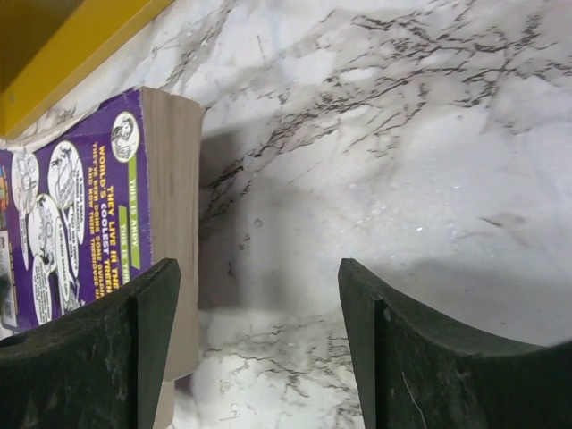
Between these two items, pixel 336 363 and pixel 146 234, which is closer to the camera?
pixel 146 234

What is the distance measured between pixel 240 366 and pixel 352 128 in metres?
0.15

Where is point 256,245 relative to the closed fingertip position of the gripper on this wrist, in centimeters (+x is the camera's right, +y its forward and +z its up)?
(-0.6, 7.4, 0.2)

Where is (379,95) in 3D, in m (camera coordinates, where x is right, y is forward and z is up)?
(0.043, 0.179, 0.055)

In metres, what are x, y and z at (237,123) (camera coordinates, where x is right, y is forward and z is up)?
(-0.030, 0.235, 0.055)

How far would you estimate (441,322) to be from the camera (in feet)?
0.28

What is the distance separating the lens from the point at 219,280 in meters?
0.24

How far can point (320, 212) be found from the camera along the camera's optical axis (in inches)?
7.77

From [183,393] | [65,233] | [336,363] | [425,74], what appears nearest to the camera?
[425,74]

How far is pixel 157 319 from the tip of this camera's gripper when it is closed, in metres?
0.04

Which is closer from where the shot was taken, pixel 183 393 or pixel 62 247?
pixel 62 247

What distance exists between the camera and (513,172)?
5.76 inches

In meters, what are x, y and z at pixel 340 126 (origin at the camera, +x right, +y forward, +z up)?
(0.027, 0.191, 0.043)

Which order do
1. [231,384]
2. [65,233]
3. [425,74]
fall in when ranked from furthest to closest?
[231,384] > [65,233] > [425,74]

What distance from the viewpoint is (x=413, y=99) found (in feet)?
0.56

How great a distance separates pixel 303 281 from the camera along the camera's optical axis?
0.20 metres

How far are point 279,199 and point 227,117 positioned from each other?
67 millimetres

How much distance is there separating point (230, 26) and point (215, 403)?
0.777 ft

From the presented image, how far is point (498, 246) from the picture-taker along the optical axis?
0.15 meters

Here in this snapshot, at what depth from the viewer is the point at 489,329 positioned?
0.15m

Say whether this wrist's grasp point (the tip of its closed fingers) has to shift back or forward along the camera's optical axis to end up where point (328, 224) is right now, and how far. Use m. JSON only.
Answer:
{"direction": "forward", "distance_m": 0.046}

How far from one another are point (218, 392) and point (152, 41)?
0.840ft

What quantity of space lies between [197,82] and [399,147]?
0.492ft

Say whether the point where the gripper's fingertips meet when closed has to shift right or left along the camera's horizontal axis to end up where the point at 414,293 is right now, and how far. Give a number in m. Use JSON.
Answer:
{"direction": "right", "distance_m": 0.066}

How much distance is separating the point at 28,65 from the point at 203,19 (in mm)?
280

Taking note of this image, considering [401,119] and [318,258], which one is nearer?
[401,119]

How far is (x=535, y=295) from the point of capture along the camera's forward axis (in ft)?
0.46
